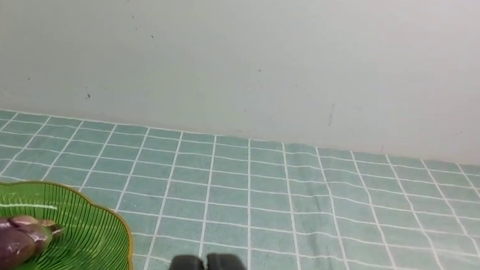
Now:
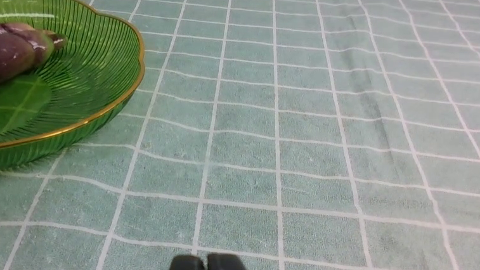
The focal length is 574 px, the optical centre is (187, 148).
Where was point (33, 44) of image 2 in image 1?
[34, 238]
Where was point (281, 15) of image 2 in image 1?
[255, 193]
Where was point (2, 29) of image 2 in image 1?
[8, 223]
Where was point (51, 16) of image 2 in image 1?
[50, 207]
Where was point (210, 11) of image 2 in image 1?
[192, 188]
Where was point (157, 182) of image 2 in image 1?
out of view
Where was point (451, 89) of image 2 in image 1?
out of view
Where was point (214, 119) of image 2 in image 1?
out of view
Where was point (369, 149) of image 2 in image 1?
out of view
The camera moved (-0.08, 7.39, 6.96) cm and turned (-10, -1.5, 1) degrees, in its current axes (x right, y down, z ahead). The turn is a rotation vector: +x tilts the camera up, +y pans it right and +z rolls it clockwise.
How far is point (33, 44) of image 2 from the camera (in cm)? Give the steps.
Match in image 1: (34, 238)
Lens distortion: small
With the camera's turn undone = (34, 238) rotated by (10, 1.5, -1) degrees = (52, 139)
Parallax in y = 139 - 44 = 95 px
Pixels from centre = 139 - 148 = -9 px
Depth = (focal length · move down - pixels from centre · move ahead) / parallax = (574 · 7.39 - (-9) · 6.96) / 95 = (4241.86 - (-62.64)) / 95 = 4304.5 / 95 = 45.3 cm
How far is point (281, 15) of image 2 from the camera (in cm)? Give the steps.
Match in image 1: (255, 193)
Lens distortion: small
With the camera's turn undone = (255, 193) rotated by (10, 1.5, -1) degrees = (270, 91)
Parallax in y = 91 - 15 = 76 px
Pixels from centre = 91 - 148 = -57 px
Depth = (focal length · move down - pixels from centre · move ahead) / parallax = (574 · 7.39 - (-57) · 6.96) / 76 = (4241.86 - (-396.72)) / 76 = 4638.58 / 76 = 61.0 cm
